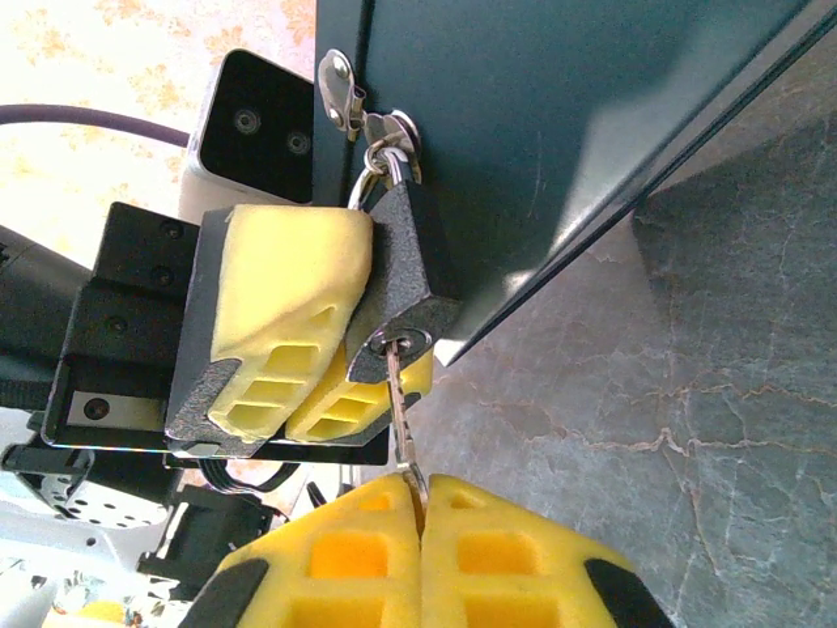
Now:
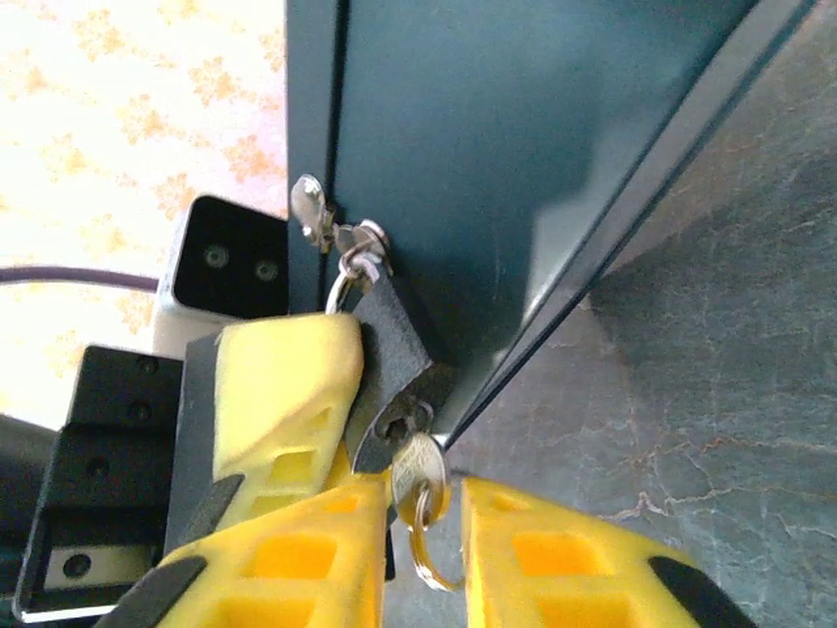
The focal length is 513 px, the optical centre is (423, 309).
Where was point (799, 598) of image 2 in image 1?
[816, 568]
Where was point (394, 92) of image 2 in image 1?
out of view
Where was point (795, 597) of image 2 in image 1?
[812, 565]
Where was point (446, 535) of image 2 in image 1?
[458, 433]
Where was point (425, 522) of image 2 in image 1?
moved
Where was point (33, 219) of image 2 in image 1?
[87, 62]
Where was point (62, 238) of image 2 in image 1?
[115, 87]
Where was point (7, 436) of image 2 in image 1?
[29, 275]
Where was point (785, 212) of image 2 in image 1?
out of view
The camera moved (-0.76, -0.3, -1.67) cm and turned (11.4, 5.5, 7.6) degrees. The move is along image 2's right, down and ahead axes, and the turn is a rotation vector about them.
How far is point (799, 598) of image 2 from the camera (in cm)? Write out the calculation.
Match in image 1: (816, 568)
Lens distortion: small
With the camera's turn undone = (816, 568) rotated by (-11.4, -5.5, -7.6) degrees = (820, 629)
Parallax in y = 629 - 598 = 31 px
Pixels from centre = 629 - 309 = 320 px
Depth = (focal length * move down - pixels from centre * move ahead) / parallax = (513 * (-0.3) - 320 * (-1.67)) / 31 = (-153.9 - (-534.4)) / 31 = 380.5 / 31 = 12.3 cm
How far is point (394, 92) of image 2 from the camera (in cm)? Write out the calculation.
Match in image 1: out of view, so can't triangulate
Depth ≈ 9.5 cm
